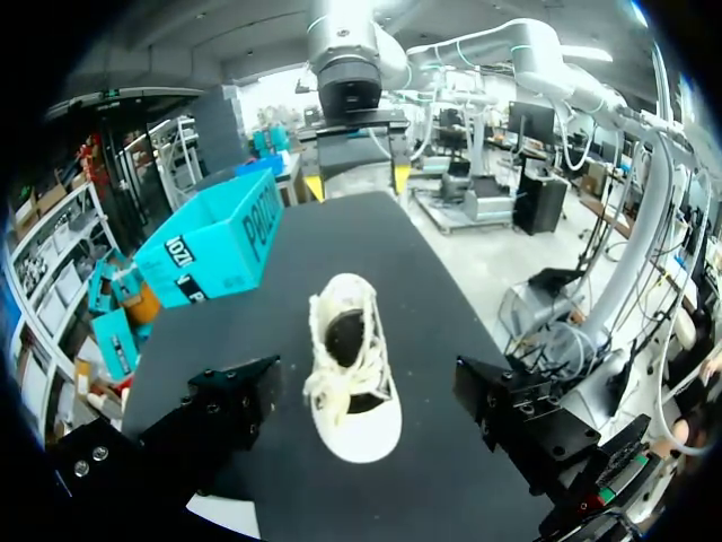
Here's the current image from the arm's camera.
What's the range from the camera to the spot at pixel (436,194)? roughly 2412 millimeters
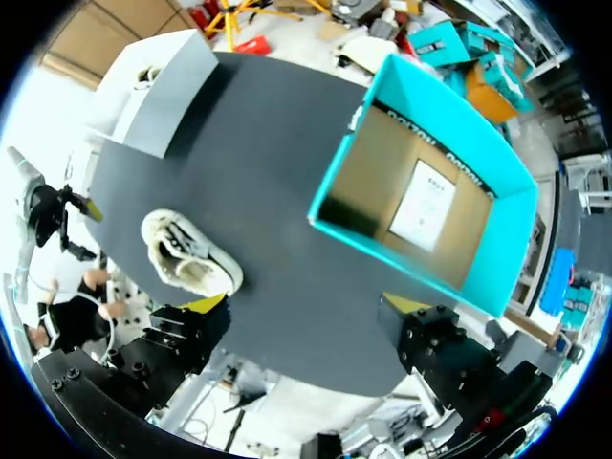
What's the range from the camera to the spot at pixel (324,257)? roughly 376 millimeters
